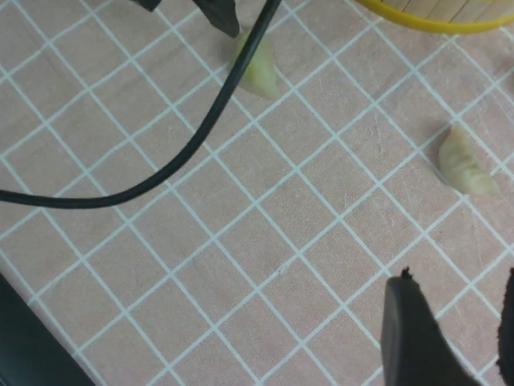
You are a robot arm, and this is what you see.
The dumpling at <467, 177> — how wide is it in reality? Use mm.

26

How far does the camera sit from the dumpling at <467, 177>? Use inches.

14.9

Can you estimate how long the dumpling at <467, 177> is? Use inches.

1.9

